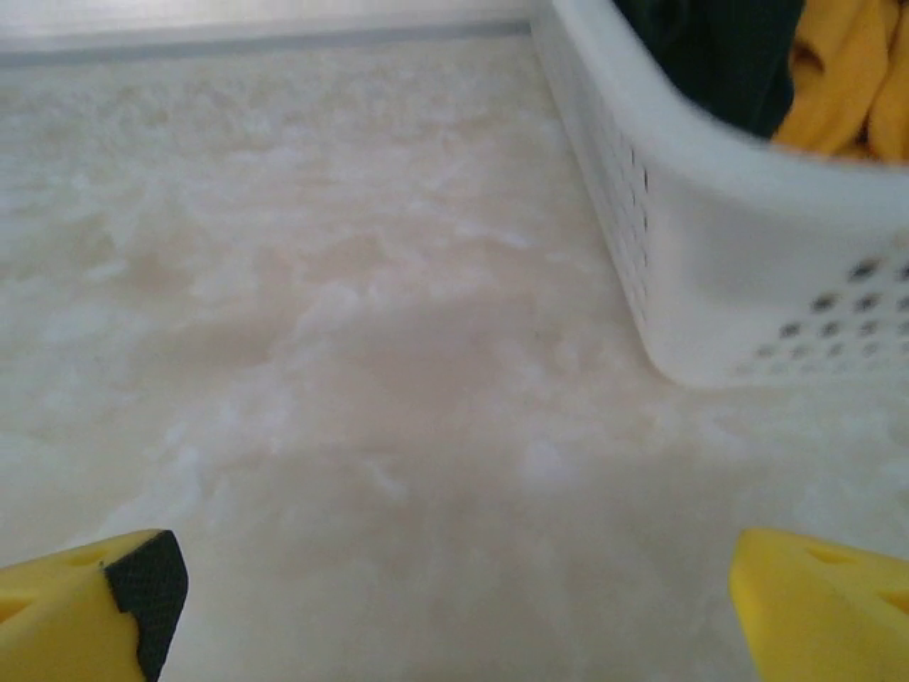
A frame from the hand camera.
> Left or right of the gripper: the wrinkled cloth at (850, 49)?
My answer: right.
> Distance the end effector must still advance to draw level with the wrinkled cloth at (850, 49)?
14.1 cm forward.
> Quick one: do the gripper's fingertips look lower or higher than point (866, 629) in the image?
In the image, the gripper's fingertips appear higher than point (866, 629).
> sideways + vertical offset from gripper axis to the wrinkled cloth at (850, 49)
The gripper should go 13.2 cm right and 8.2 cm up.
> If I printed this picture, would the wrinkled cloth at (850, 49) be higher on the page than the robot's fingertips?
Yes.
